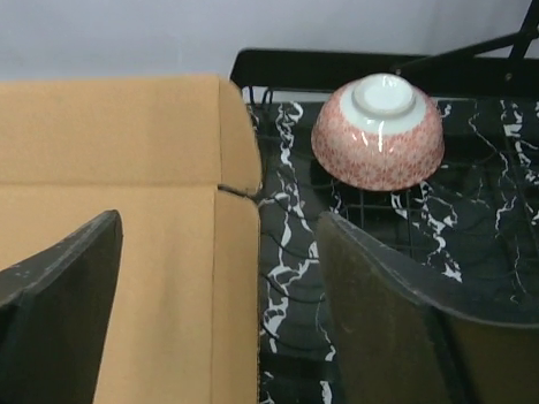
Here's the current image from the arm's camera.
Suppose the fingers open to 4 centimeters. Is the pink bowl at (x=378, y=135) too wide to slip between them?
Yep

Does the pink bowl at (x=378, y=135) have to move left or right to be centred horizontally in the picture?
Left

